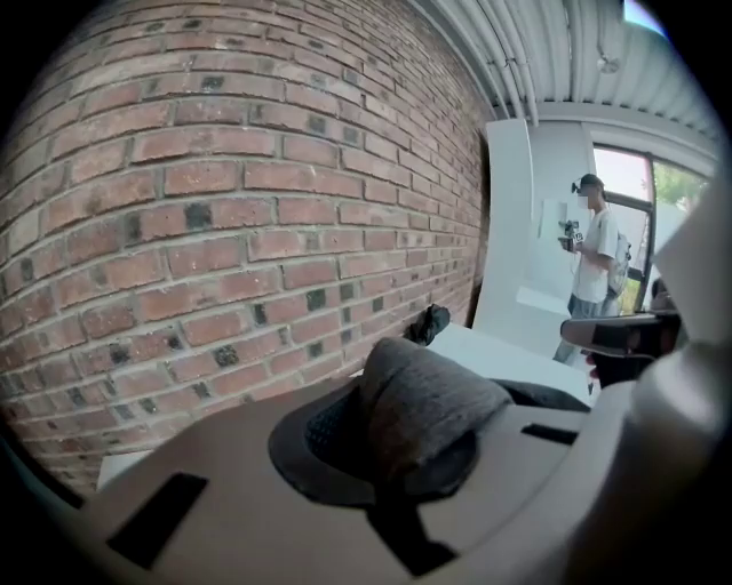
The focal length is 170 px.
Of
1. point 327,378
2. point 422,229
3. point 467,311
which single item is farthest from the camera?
point 467,311

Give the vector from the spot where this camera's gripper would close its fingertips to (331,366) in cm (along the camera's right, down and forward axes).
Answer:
(-9.4, 13.3, 30.4)

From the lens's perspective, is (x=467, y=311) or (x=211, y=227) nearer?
(x=211, y=227)

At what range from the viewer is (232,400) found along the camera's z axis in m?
0.258

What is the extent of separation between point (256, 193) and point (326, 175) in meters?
0.135

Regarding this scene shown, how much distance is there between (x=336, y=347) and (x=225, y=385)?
0.834ft

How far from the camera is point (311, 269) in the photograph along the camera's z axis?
32.2 cm

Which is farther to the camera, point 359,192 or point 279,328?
point 359,192

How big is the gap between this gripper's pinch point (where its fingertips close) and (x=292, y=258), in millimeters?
256

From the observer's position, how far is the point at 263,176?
0.222 meters

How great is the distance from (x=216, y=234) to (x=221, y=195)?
0.192 ft

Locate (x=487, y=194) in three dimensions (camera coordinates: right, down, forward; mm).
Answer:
(900, -722, 1011)

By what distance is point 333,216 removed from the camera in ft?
1.062

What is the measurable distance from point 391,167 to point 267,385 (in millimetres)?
591

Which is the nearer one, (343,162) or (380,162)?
(343,162)

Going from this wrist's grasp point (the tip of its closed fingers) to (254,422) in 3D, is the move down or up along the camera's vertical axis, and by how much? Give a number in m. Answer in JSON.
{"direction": "down", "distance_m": 0.183}

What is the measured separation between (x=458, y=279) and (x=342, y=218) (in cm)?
76.3

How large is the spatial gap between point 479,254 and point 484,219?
0.813ft

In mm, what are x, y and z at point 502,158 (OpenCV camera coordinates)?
(837, -822, 722)

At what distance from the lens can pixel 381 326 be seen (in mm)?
508

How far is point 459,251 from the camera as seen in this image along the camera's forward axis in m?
0.789

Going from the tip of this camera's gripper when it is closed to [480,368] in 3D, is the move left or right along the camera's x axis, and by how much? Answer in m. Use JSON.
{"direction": "right", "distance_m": 0.333}

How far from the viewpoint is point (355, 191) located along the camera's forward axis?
1.113ft

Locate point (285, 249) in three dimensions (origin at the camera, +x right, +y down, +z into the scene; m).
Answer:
(-0.138, -0.075, 0.279)

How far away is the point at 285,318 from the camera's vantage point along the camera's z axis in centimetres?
30.9

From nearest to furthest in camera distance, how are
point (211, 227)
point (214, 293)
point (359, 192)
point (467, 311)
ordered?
point (211, 227) < point (214, 293) < point (359, 192) < point (467, 311)

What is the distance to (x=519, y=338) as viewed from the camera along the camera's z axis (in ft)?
2.954
